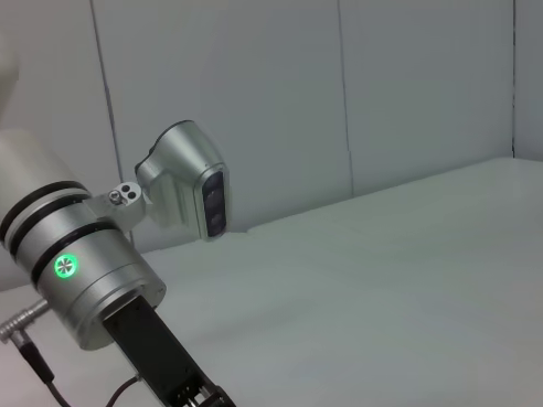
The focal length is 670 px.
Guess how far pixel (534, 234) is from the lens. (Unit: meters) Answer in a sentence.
I'd estimate 0.836 m.
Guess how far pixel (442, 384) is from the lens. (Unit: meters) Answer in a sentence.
I'd estimate 0.523 m.
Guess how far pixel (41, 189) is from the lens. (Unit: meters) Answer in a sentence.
I'd estimate 0.393 m.
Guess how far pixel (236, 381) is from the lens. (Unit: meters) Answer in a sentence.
I'd estimate 0.565 m.
